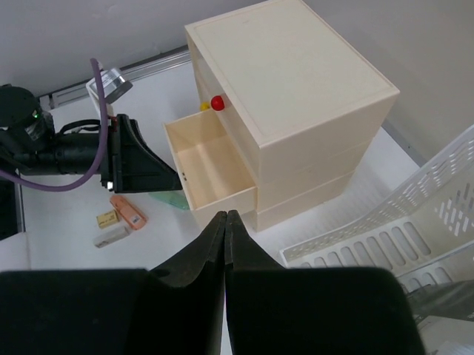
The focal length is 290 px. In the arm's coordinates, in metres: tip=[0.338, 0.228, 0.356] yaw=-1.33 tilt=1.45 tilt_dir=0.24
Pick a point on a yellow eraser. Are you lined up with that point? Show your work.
Yellow eraser: pixel (109, 218)
Spot straight below the gripper: (237, 315)
Error right in the image ~ -0.221 m
Error up in the image ~ 0.154 m
Image right, in the arm's axes = (cos(yaw), sin(yaw)) = (cos(-1.33), sin(-1.33)) = (0.238, -0.971)
Image up, in the arm's axes = (-sin(yaw), cos(yaw)) = (0.971, 0.238)
Move = error right * image right + error up * image up = -0.221 * (0.238, -0.971) + 0.154 * (0.971, 0.238) = (0.097, 0.251) m
Goal = tip + move = (0.338, 0.228) + (0.097, 0.251) = (0.435, 0.479) m
Length of the move = sqrt(0.097**2 + 0.251**2) = 0.269 m
Lined up (within 0.02 m)? 0.269 >= 0.02, so no
